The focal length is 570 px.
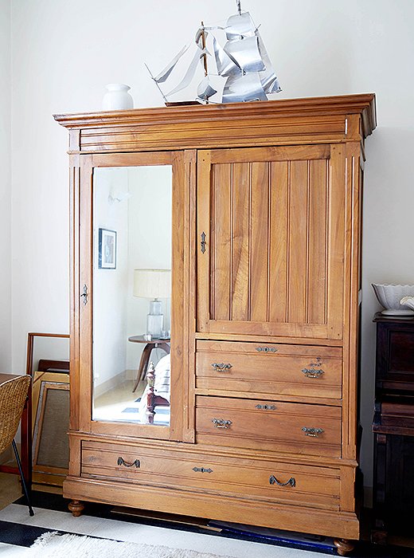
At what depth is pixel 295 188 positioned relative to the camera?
2559mm

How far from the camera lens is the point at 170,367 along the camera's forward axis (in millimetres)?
2771

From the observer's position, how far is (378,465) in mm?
2564

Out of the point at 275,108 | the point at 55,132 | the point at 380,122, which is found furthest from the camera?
the point at 55,132

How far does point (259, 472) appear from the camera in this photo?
263cm

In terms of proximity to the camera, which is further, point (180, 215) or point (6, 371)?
point (6, 371)

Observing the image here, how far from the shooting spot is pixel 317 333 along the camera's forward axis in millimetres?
2547

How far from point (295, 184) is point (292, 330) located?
25.9 inches

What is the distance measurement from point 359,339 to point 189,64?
1.82 metres

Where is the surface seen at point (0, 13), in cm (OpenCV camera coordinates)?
(-127, -164, 351)

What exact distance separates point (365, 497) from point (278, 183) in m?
1.75

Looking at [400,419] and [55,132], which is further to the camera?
[55,132]

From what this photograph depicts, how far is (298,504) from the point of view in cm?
259

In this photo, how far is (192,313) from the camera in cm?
272

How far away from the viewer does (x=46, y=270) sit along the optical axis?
3.61 meters

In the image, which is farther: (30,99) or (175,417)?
(30,99)

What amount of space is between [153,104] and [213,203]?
102 cm

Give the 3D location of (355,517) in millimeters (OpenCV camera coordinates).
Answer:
(653, 1049, 2502)

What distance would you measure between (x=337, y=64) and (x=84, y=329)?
1.92m

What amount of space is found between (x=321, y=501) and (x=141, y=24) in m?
2.78

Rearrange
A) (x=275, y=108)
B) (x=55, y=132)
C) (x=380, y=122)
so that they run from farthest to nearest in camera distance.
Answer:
(x=55, y=132)
(x=380, y=122)
(x=275, y=108)

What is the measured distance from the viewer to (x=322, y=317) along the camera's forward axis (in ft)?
8.35

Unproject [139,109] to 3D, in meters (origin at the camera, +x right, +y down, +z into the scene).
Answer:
(-0.32, -0.79, 2.67)
